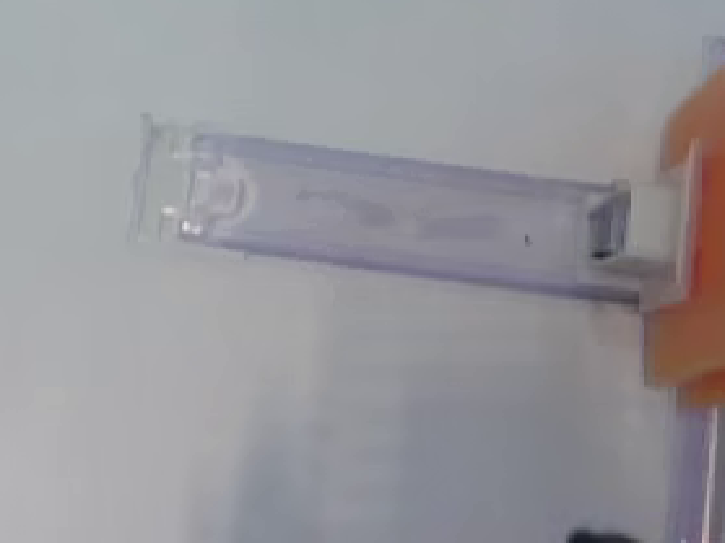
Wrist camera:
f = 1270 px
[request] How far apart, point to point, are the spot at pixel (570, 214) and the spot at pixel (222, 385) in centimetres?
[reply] approximately 11.5 cm
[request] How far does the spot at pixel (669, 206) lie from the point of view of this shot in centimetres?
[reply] approximately 34.8 cm
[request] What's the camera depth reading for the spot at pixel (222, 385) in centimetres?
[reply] approximately 37.1 cm
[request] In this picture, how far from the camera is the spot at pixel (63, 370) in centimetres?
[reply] approximately 36.7 cm
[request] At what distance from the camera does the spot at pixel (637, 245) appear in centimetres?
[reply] approximately 34.9 cm
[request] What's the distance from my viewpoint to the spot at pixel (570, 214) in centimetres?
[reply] approximately 38.9 cm
